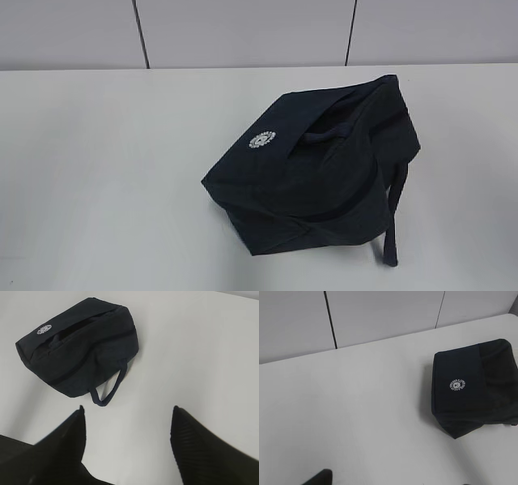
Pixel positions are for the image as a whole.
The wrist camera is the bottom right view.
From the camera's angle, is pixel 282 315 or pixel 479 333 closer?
pixel 282 315

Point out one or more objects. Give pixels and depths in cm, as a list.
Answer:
- lunch bag (469, 388): 43.2 cm

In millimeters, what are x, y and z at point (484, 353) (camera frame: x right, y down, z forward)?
(228, -72, 484)

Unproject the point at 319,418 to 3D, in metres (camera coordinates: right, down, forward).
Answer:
(-0.171, 0.088, 0.487)

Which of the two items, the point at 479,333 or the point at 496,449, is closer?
the point at 496,449

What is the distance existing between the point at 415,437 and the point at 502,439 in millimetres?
202

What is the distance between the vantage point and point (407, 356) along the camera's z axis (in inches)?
24.38

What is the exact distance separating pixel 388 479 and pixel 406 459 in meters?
0.055

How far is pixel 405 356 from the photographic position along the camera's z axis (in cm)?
62.1

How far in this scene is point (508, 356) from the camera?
17.74 inches

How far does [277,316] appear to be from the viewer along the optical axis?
50.1cm

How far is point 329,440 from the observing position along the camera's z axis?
1.502ft

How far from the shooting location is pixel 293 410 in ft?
1.626

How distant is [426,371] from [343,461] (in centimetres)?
32.9

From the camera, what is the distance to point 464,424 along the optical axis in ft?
1.422

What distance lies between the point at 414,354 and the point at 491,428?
0.299 meters

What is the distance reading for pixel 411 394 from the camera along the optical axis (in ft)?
1.762

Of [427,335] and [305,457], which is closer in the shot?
[305,457]
